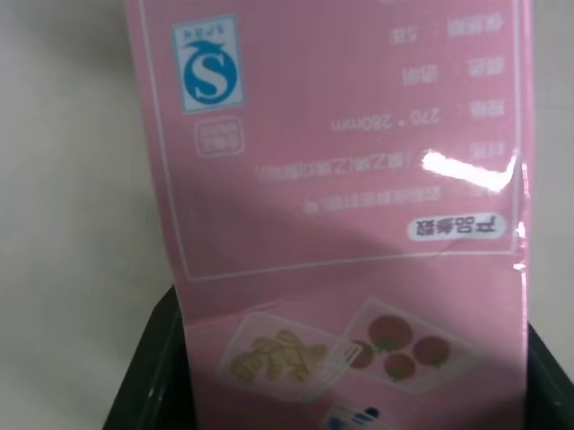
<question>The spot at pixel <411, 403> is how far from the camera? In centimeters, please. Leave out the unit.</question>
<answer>6.2</answer>
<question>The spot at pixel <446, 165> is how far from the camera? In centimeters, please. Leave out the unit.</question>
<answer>5.6</answer>
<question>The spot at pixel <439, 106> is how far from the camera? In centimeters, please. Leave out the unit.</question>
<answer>5.5</answer>
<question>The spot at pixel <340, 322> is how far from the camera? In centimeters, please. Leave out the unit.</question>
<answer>6.0</answer>
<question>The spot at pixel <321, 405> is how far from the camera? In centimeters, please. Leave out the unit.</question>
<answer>6.3</answer>
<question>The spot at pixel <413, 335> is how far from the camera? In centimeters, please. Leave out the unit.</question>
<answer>5.9</answer>
